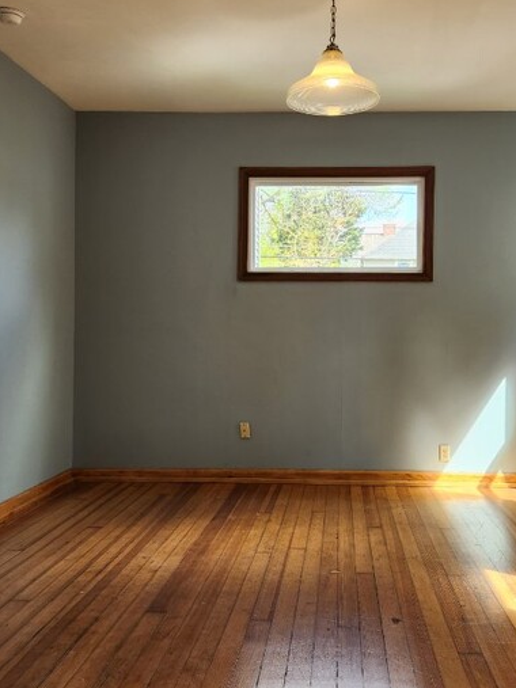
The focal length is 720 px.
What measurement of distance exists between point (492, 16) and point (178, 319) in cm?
321

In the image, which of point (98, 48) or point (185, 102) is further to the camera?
point (185, 102)

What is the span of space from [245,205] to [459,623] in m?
3.83

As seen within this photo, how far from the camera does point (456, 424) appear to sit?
5.54 m

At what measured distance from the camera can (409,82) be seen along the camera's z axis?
495 centimetres

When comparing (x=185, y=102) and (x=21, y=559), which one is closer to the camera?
(x=21, y=559)

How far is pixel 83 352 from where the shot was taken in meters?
5.96

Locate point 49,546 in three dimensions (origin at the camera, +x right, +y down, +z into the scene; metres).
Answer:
(-1.13, 1.11, 4.08)

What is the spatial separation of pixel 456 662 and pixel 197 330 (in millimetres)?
3797

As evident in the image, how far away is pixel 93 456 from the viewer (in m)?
5.93

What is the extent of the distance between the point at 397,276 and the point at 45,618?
3.66m

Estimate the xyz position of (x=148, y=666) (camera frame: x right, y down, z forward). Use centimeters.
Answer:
(-37, 110, 249)

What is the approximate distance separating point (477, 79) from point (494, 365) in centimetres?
214

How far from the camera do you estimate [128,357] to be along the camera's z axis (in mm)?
5900

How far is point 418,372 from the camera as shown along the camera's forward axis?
18.4 ft

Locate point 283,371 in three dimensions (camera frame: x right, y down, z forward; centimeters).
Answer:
(21, 22, 575)

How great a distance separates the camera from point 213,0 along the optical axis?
381 cm

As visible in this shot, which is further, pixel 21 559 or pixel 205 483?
pixel 205 483

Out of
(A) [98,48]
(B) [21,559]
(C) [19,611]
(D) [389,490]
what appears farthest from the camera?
(D) [389,490]

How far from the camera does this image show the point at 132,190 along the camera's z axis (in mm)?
5931

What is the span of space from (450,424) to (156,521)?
239cm

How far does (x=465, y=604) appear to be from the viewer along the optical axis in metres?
3.01

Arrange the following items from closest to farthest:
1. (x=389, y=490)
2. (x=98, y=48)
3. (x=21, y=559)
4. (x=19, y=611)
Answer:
(x=19, y=611) → (x=21, y=559) → (x=98, y=48) → (x=389, y=490)
